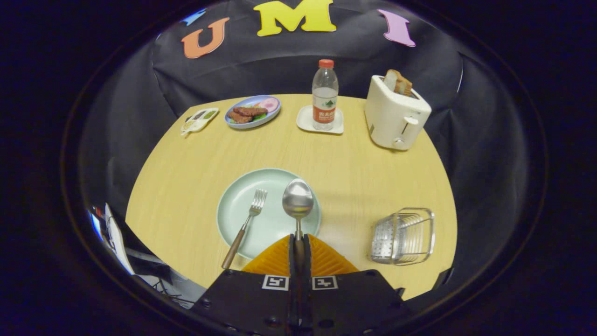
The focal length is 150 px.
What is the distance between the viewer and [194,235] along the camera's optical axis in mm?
250

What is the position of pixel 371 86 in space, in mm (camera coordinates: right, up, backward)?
(209, 295, -355)

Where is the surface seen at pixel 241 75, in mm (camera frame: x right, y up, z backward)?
(-303, 535, -547)

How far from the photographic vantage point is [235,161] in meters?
0.370

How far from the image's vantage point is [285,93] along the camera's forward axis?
0.653 m

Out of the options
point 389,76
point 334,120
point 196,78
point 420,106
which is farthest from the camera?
point 196,78

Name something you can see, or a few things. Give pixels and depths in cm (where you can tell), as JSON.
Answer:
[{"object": "shiny wire cutlery holder", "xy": [404, 235]}, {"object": "polished metal spoon", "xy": [298, 199]}, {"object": "matt wood-grain table", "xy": [186, 186], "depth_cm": 32.8}, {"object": "metal fork", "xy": [249, 219], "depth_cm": 26.8}]

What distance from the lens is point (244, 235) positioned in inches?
9.74

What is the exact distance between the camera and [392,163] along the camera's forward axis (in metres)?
0.337

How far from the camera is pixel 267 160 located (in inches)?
14.44

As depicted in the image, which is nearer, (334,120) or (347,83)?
(334,120)

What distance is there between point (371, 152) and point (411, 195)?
6.49 inches

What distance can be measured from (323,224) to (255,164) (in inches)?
8.99

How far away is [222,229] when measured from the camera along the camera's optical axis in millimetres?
231

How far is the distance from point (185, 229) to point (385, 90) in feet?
2.032

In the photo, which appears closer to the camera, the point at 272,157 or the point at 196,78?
the point at 272,157

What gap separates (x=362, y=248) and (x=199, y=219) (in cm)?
36.1

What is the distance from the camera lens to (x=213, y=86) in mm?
576
